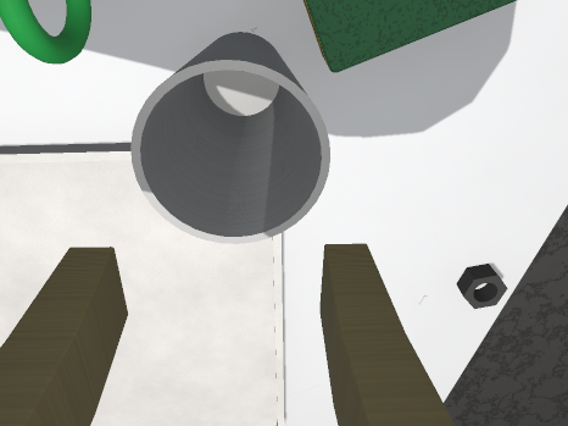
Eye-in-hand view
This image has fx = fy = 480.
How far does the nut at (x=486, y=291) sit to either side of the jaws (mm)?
Right 159 mm
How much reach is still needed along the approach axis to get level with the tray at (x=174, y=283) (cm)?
15.7 cm
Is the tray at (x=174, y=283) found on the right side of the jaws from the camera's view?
No
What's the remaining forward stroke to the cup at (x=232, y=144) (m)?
0.127 m
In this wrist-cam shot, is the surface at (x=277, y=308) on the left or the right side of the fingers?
Right
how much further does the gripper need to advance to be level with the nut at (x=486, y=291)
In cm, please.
15.6 cm
